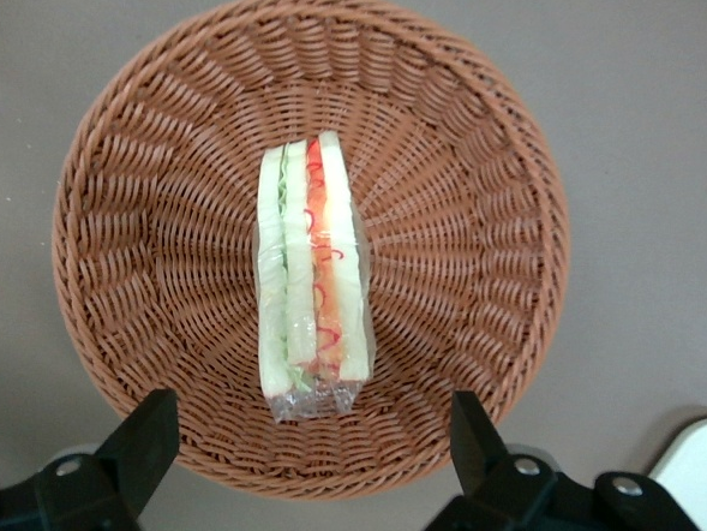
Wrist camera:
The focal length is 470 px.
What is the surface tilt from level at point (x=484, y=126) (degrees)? 69
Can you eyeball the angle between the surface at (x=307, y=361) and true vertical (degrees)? 74
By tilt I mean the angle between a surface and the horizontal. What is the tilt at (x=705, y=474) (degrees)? 1
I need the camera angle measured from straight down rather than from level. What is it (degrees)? 10
